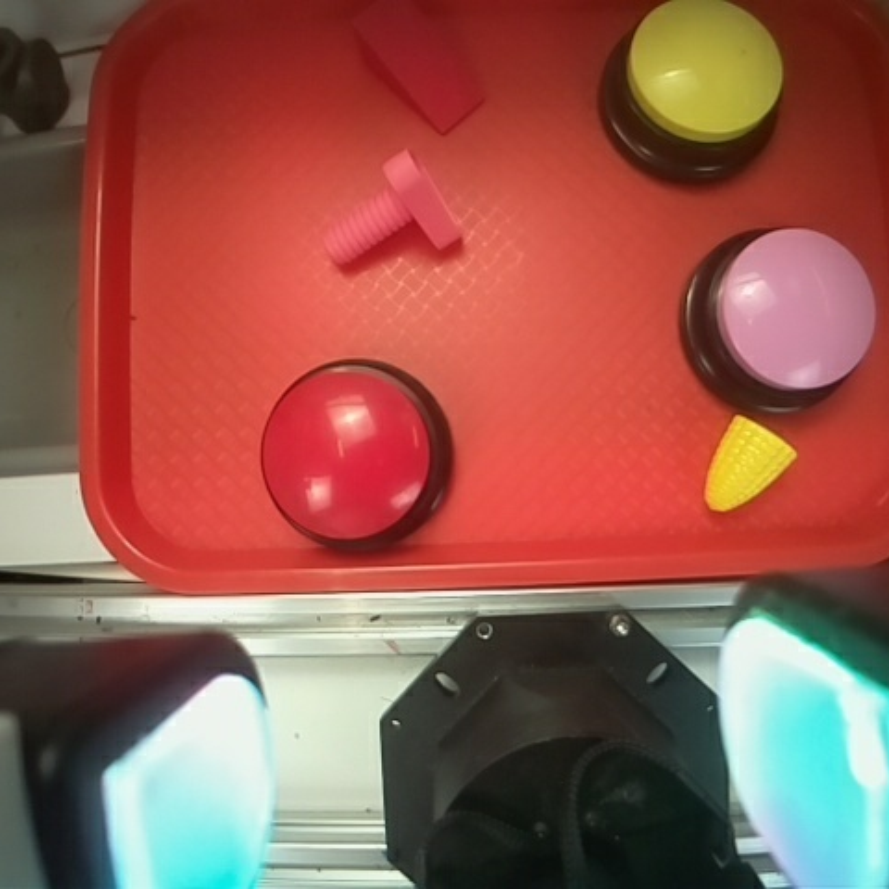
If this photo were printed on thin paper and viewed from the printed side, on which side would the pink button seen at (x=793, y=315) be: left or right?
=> Right
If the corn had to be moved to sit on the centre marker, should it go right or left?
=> Left
